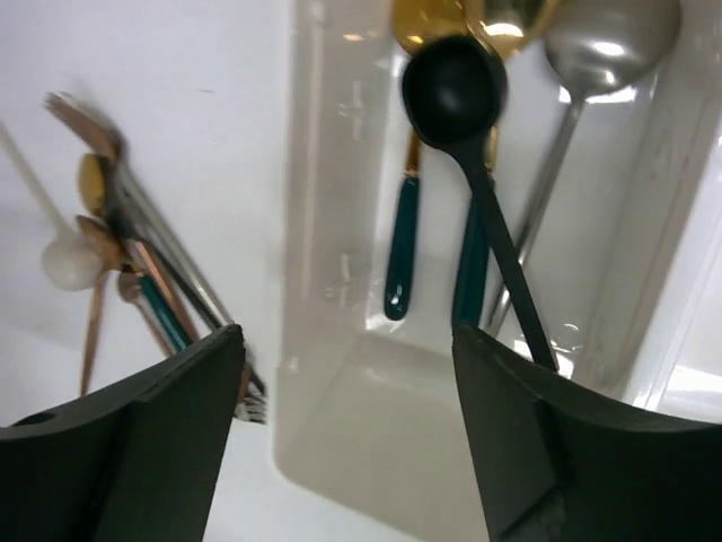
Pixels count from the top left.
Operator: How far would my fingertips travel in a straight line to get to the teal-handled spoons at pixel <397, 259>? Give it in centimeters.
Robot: 10.7 cm
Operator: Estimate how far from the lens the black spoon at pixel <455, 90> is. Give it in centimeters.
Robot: 18.8 cm
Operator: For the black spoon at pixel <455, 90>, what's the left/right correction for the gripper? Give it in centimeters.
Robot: right 4.5 cm
